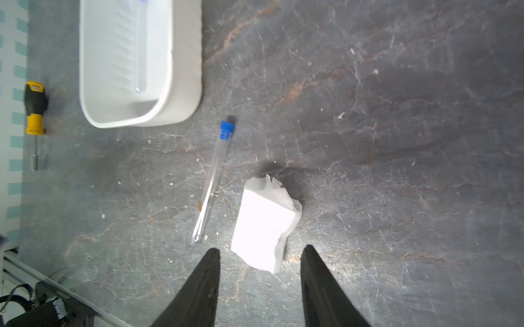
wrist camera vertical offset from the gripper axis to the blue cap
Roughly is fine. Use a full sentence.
According to the wrist camera, the blue cap sits relative to the claw's center line at 21 mm up.

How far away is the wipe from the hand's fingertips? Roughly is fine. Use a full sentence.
The wipe lies roughly 77 mm from the fingertips.

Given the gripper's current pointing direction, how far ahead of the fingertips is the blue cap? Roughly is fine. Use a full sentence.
To be level with the blue cap, the gripper must still advance 152 mm.

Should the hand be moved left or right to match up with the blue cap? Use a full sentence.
Aligning the TCP with the blue cap requires a shift to the left.

